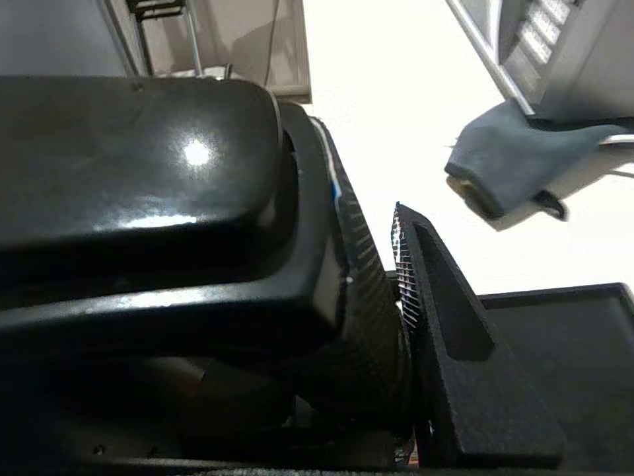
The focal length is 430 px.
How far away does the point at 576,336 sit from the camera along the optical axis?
33.7cm

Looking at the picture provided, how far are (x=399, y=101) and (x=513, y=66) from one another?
131 mm

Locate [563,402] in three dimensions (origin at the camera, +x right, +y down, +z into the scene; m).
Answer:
(0.179, 0.120, 0.309)

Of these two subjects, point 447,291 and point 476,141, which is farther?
point 476,141

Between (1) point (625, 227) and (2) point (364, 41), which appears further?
(2) point (364, 41)

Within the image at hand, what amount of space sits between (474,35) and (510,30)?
0.340ft

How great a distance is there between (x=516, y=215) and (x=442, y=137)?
0.127 m

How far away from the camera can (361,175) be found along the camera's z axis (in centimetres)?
46.3

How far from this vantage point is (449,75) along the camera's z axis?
55.5 centimetres

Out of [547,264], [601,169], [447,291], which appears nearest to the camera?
[447,291]

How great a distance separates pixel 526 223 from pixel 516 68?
18.6cm

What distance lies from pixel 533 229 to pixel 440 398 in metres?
0.401

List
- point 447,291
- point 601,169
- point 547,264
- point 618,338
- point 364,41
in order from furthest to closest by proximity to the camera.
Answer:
point 364,41
point 601,169
point 547,264
point 618,338
point 447,291

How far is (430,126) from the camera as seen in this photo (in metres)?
0.503

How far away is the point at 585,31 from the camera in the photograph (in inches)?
14.91

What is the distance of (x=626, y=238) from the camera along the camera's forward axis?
0.402 m

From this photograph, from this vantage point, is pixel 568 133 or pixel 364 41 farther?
pixel 364 41

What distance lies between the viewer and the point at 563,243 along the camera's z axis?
0.400 meters

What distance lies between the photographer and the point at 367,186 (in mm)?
454

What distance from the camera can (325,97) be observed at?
21.47 inches

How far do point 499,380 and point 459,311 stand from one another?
0.045ft

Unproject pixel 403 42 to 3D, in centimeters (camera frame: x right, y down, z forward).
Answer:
(12.2, -27.6, 60.1)

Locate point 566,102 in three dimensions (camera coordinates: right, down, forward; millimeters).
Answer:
(258, -140, 438)
